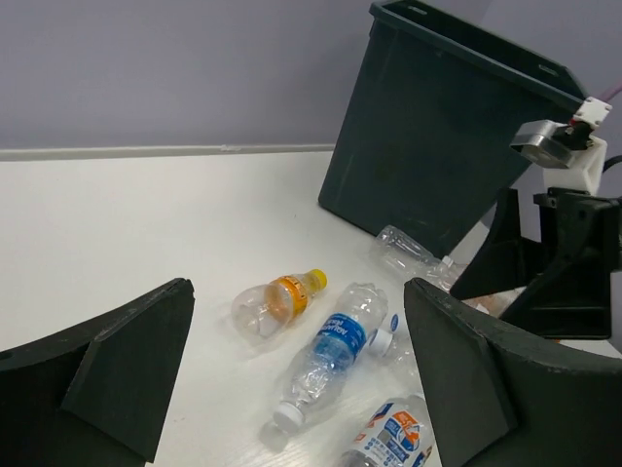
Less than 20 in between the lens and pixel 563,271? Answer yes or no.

yes

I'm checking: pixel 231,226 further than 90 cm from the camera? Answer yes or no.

no

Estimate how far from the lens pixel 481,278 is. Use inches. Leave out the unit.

14.6

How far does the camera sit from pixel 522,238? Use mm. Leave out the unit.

369

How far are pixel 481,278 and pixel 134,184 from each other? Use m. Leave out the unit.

0.523

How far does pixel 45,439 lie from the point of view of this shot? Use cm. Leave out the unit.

6.8

